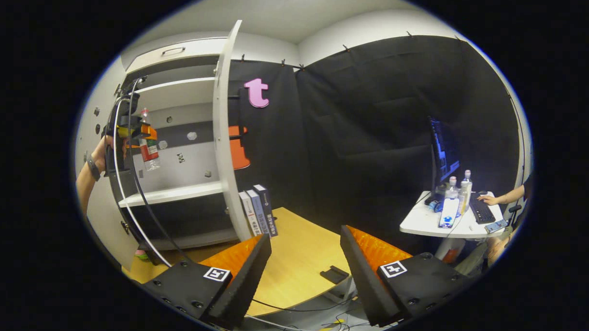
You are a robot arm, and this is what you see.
Input: Point [305, 128]: how much farther than point [172, 183] (cm)?
Output: approximately 64.8 cm
Input: Point [344, 140]: how much farther than point [200, 96] (cm)?
Output: approximately 47.8 cm
Input: Point [333, 142]: how much farther than point [383, 186] (cm)?
Output: approximately 23.6 cm
Input: is point [381, 224] closer than 180 cm to the camera
Output: yes
